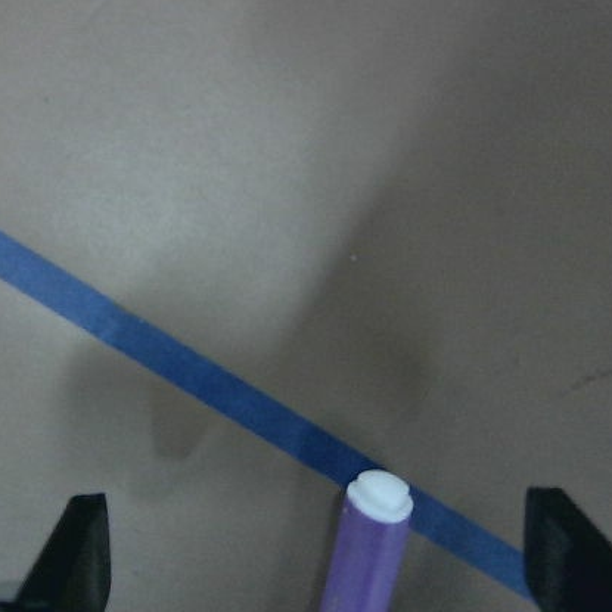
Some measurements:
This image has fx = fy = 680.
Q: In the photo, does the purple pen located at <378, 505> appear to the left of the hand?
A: No
